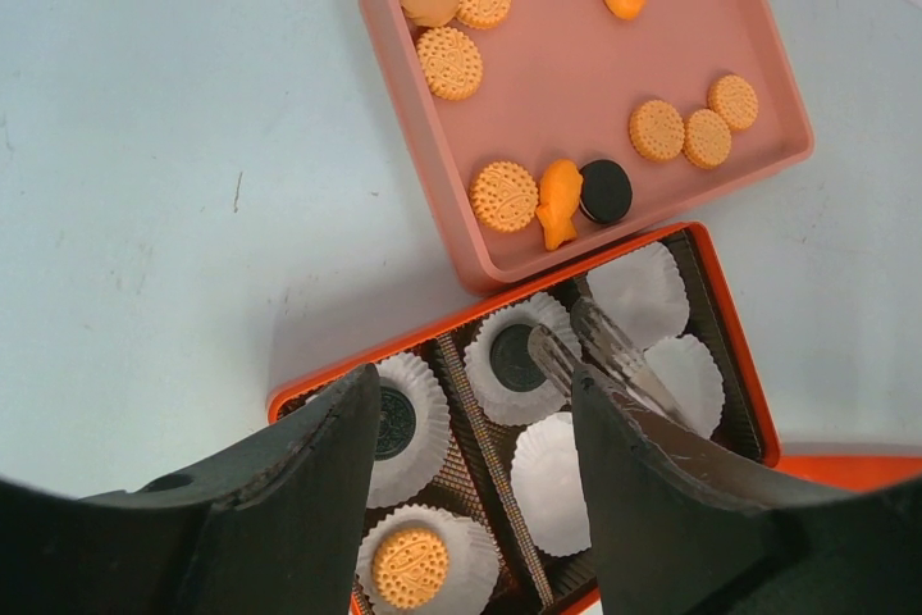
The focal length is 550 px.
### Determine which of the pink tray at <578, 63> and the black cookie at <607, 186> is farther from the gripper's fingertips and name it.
the pink tray

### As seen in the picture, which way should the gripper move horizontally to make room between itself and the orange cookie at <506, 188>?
left

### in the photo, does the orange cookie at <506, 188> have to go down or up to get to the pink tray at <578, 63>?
up

